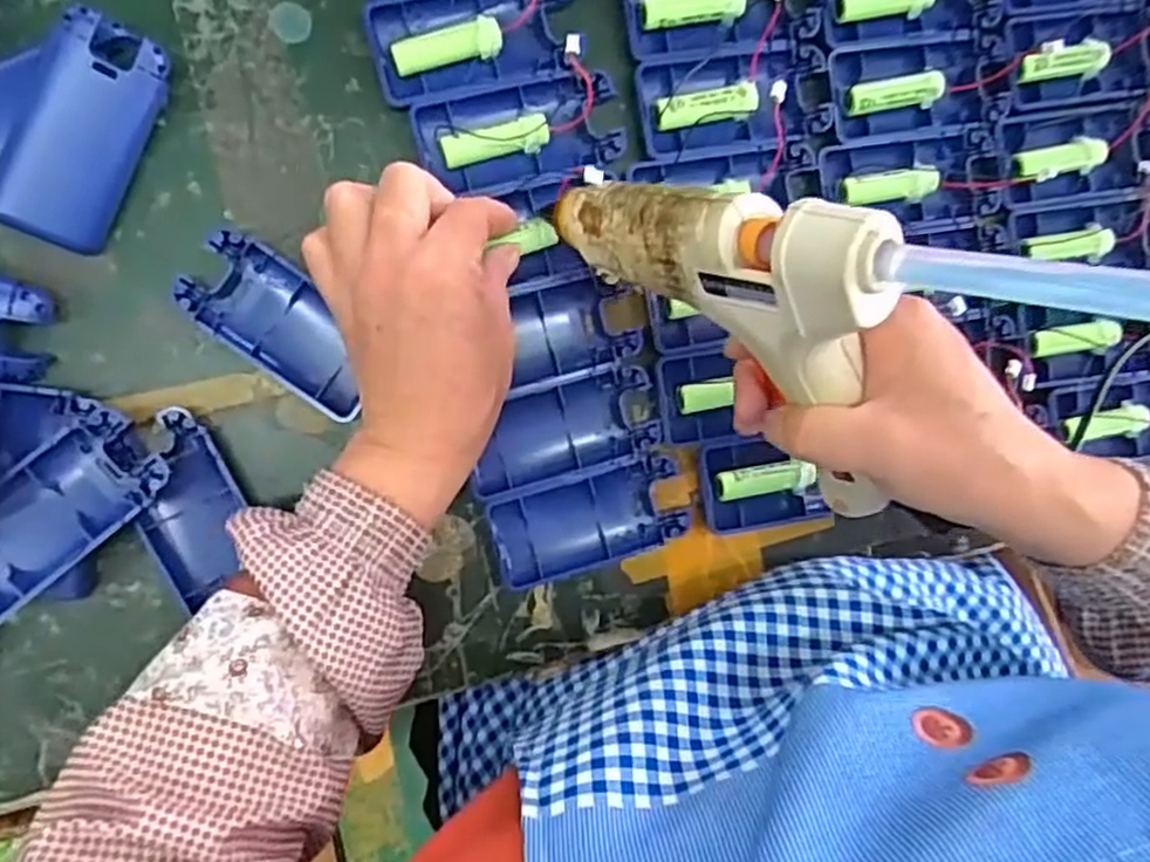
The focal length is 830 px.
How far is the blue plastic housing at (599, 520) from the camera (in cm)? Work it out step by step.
Edges: (497, 568), (687, 513)
Actual span ≈ 9.4 cm
Span in pixels = √((687 − 497)² + (568 − 513)²) = 198 px
Distance from the camera = focal length × actual span ÷ span in pixels = 830 × 9.4 ÷ 198 = 39.4 cm
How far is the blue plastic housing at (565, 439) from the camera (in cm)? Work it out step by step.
Edges: (476, 466), (657, 412)
Actual span ≈ 8.9 cm
Span in pixels = √((657 − 476)² + (466 − 412)²) = 189 px
Distance from the camera = focal length × actual span ÷ span in pixels = 830 × 8.9 ÷ 189 = 39.1 cm
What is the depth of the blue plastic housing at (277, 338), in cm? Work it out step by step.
Edges: (175, 280), (358, 413)
Actual span ≈ 10.0 cm
Span in pixels = √((358 − 175)² + (413 − 280)²) = 226 px
Distance from the camera = focal length × actual span ÷ span in pixels = 830 × 10.0 ÷ 226 = 36.7 cm
